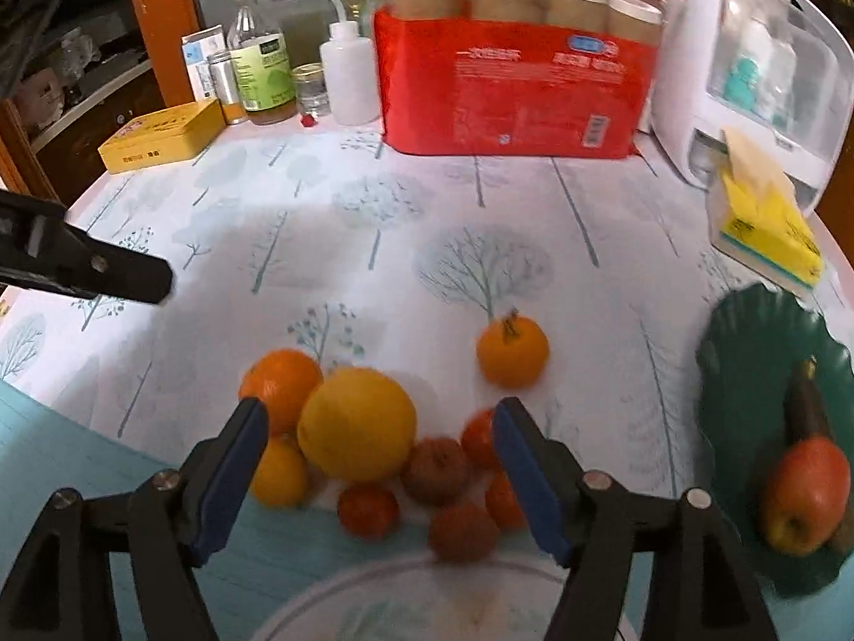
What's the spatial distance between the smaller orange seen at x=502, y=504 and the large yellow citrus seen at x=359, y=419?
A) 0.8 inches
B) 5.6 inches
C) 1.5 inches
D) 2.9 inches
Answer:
D)
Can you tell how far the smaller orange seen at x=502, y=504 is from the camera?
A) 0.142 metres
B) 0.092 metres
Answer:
A)
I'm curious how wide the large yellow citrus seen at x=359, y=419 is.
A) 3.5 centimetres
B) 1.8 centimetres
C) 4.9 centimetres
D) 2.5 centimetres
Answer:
C)
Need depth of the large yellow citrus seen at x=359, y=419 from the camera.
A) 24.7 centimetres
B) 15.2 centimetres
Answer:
B)
